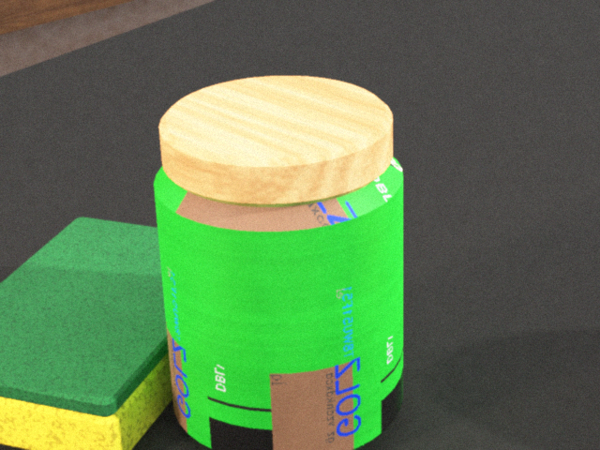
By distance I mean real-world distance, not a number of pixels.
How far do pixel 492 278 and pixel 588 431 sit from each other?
0.103 metres

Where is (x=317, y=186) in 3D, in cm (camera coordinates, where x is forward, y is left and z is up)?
(37.0, -0.5, 1.1)

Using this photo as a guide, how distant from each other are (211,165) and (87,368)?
89 mm

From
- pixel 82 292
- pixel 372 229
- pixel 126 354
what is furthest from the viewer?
pixel 82 292

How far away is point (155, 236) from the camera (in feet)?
1.642

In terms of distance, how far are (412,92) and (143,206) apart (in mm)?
179

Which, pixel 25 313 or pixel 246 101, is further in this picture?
pixel 25 313

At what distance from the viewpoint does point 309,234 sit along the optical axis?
1.221ft

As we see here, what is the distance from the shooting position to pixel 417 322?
48.8 centimetres

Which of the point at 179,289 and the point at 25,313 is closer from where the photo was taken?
the point at 179,289

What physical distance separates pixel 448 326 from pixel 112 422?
136 mm

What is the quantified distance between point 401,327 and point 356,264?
0.142 feet

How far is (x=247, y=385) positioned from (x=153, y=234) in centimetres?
12.2

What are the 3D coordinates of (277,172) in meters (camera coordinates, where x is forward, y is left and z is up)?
(0.366, 0.006, 0.014)

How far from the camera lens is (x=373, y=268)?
1.276 feet

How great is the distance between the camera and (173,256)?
392 mm

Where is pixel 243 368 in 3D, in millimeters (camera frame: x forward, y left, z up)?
(392, 16, -42)

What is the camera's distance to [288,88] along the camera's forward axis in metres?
0.413

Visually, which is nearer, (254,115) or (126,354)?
(254,115)

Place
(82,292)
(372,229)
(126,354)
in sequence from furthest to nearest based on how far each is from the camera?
(82,292), (126,354), (372,229)

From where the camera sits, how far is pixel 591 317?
0.487m

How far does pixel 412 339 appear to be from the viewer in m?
0.477

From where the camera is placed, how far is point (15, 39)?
3470mm
